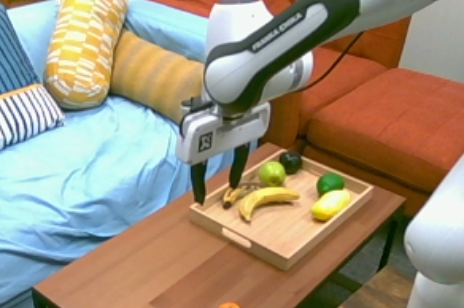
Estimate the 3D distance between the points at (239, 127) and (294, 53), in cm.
28.6
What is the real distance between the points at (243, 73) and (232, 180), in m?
0.341
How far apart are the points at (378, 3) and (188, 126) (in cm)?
35.7
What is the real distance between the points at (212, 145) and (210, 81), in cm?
17.9
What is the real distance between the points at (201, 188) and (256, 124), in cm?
15.1
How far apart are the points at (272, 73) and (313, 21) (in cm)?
9.2
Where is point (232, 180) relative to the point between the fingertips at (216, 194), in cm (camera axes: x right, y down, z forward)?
3.1, -2.7, 1.5
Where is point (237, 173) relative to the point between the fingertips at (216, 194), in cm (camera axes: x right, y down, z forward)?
3.8, -3.8, -0.1
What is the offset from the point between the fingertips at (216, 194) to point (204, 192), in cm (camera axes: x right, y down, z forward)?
-2.7, -0.1, -4.7
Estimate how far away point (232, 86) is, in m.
0.872
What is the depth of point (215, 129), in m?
1.049
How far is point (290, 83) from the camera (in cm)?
92.6
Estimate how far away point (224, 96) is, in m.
0.886
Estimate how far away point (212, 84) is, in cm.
89.4
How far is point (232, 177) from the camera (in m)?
1.171
